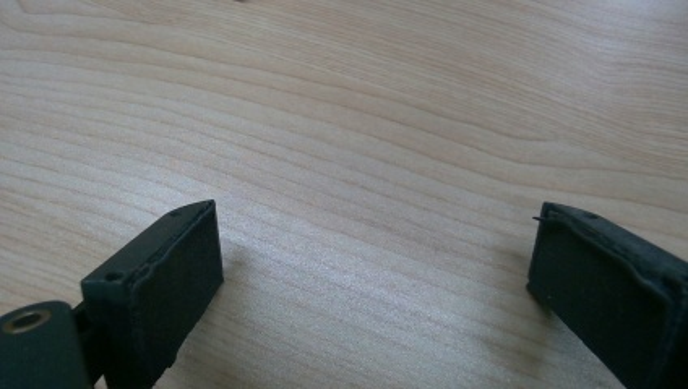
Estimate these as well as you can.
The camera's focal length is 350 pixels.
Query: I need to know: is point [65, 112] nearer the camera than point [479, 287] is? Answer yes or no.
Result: no
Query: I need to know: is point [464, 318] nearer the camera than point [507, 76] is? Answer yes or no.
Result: yes
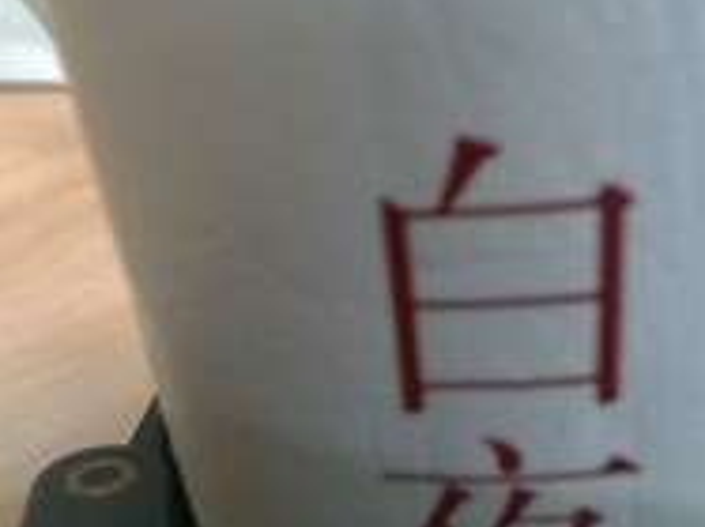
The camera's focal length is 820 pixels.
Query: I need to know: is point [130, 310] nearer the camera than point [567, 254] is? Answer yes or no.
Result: no
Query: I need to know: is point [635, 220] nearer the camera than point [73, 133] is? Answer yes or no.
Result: yes
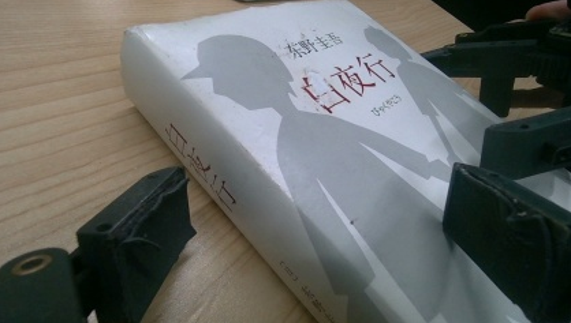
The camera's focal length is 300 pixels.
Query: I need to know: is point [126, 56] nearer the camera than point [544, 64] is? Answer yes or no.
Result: yes
